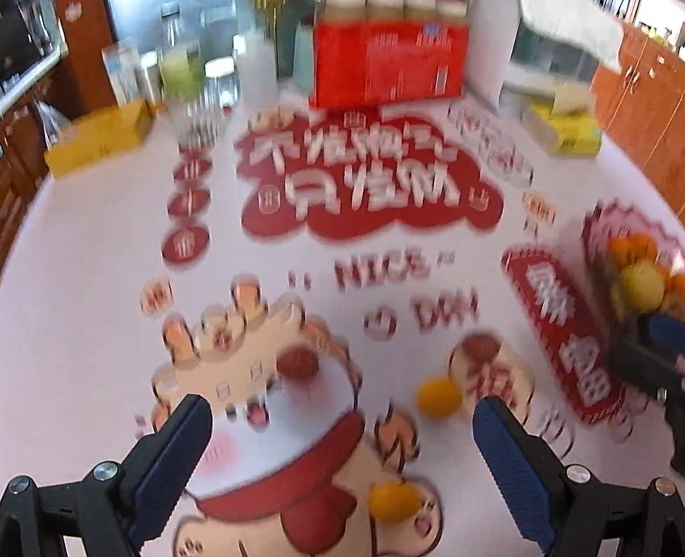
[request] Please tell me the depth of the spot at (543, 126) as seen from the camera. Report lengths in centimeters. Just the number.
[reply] 49.2
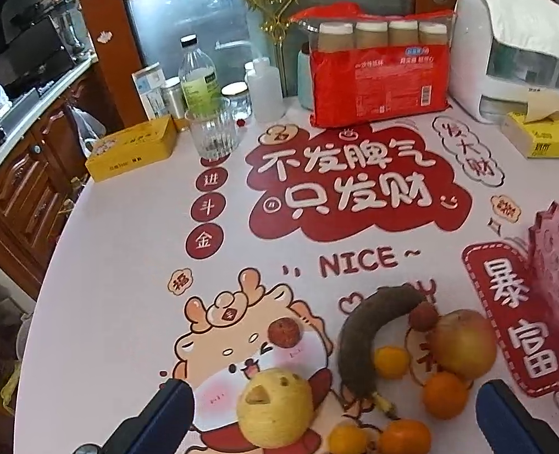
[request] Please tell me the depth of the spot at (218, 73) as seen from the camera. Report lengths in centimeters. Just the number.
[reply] 63.9
